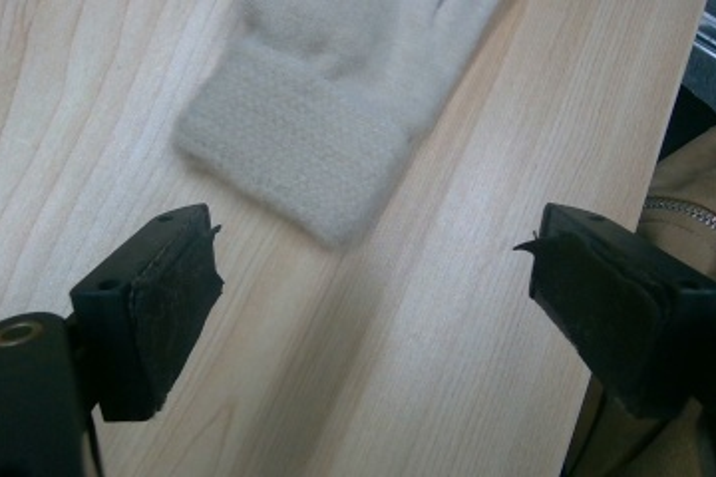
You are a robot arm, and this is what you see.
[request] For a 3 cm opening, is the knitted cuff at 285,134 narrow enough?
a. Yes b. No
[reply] b
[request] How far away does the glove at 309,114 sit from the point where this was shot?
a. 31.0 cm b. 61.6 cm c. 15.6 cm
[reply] c
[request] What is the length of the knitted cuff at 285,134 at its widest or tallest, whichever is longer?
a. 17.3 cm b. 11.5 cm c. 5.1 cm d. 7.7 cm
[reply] d
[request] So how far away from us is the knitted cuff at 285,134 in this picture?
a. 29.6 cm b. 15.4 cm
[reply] b
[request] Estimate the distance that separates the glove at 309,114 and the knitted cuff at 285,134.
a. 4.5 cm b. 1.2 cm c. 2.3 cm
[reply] b
